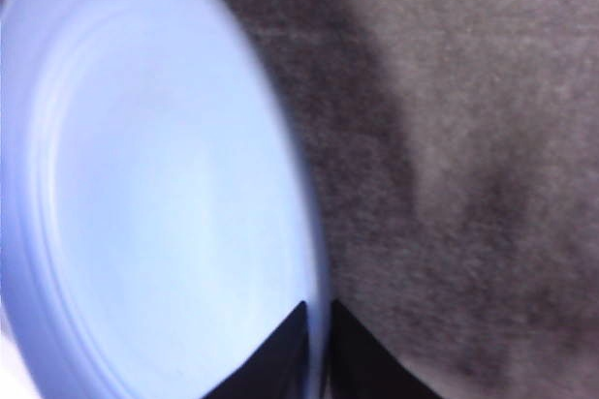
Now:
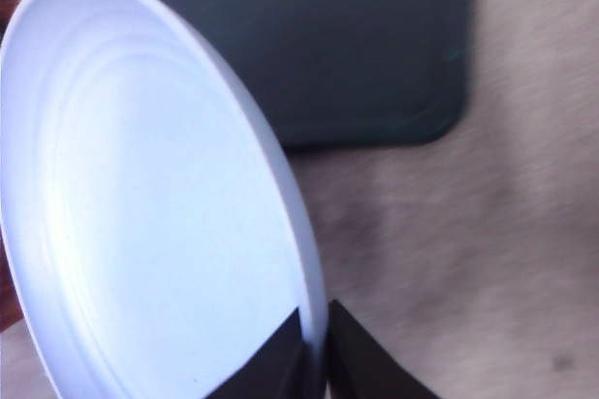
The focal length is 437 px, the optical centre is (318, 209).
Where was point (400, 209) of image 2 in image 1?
[558, 72]
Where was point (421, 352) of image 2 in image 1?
[551, 369]
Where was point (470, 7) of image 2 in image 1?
out of view
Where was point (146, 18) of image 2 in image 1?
out of view
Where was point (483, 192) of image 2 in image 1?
out of view
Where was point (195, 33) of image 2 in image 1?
moved
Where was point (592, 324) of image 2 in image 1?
out of view
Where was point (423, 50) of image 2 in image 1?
out of view
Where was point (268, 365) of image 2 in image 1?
on the gripper
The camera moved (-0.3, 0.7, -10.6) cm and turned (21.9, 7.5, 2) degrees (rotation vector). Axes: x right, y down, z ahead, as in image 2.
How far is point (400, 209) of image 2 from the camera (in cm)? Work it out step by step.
In image 1: (558, 72)
Lens distortion: small
Corrected for the turn = (558, 72) rotated by (-21.9, -7.5, -2) degrees = (478, 240)
Shift in x = 478 - 400 = 78 px
Pixels from centre = 478 - 318 = 160 px
Depth = (focal length × move right - pixels from centre × move ahead) / shift = (437 × (-0.3) - 160 × (-10.6)) / 78 = (-131.1 - (-1696)) / 78 = 1564.9 / 78 = 20.1 cm
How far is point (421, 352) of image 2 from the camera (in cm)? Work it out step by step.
In image 1: (551, 369)
Lens distortion: small
Corrected for the turn = (551, 369) rotated by (-21.9, -7.5, -2) degrees = (537, 571)
Shift in y = 571 - 352 = 219 px
Pixels from centre = 571 - 209 = 362 px
Depth = (focal length × move down - pixels from centre × move ahead) / shift = (437 × 0.7 - 362 × (-10.6)) / 219 = (305.9 - (-3837.2)) / 219 = 4143.1 / 219 = 18.9 cm
